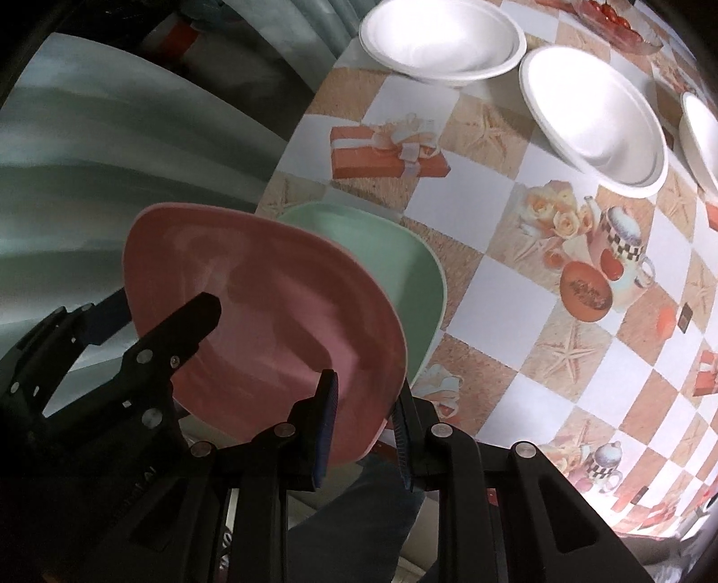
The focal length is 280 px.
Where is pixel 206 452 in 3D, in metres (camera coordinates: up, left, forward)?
(-0.043, 0.044, 0.062)

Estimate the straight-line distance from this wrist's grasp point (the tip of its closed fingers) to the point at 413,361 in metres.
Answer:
0.06

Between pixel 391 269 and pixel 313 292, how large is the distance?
8.9 cm

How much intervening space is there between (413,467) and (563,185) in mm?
209

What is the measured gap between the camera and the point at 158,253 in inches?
4.06

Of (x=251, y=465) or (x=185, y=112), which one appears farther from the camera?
(x=185, y=112)

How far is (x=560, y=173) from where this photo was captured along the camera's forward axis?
14.9 cm

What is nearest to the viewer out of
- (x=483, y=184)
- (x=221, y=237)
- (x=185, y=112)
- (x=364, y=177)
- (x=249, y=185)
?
(x=221, y=237)

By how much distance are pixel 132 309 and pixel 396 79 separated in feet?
0.84

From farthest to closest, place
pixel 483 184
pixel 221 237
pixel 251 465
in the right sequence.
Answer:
1. pixel 483 184
2. pixel 221 237
3. pixel 251 465

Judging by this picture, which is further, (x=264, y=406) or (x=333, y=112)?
(x=333, y=112)

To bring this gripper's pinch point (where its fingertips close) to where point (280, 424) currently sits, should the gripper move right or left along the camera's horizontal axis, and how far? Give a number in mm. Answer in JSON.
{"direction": "left", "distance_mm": 27}

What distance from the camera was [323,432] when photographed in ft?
0.26

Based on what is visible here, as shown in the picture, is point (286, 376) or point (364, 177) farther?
point (364, 177)

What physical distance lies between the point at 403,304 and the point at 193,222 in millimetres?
139

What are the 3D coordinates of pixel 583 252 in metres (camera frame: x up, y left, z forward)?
(0.038, -0.164, 0.150)

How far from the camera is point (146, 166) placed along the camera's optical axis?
312 mm

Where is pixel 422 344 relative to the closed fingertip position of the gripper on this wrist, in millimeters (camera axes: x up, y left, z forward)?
(11, -39, 44)

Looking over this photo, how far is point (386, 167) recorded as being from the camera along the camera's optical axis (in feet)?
0.63

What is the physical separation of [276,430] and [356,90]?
0.26 metres

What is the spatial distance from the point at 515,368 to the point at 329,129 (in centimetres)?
24.5

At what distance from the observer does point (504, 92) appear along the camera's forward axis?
0.15 meters

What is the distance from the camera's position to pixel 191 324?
9.4cm

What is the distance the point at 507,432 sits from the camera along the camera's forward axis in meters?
0.18

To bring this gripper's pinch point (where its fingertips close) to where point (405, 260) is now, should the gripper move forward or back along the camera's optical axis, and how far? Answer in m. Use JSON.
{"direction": "forward", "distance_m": 0.052}

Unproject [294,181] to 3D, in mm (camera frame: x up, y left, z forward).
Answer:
(106, 57, 216)

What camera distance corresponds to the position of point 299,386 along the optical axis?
0.434 feet
